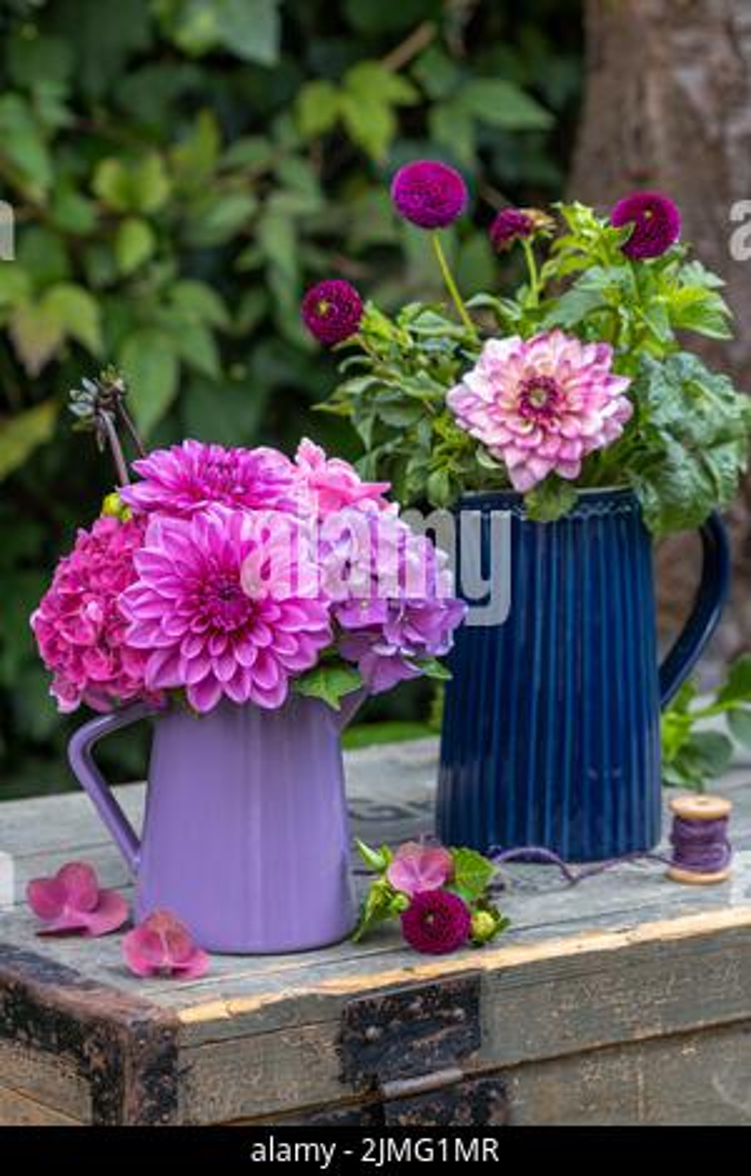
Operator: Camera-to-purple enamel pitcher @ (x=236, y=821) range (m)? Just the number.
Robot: 1.82
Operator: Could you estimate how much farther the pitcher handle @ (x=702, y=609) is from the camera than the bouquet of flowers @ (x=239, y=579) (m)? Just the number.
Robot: 0.32
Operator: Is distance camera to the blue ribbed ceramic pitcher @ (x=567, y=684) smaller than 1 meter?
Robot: no
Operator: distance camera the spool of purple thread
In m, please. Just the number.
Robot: 1.96
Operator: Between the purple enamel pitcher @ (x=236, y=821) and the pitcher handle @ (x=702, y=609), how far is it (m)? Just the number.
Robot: 0.40
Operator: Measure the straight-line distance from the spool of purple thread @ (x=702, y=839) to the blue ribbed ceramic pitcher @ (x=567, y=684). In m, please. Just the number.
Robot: 0.12
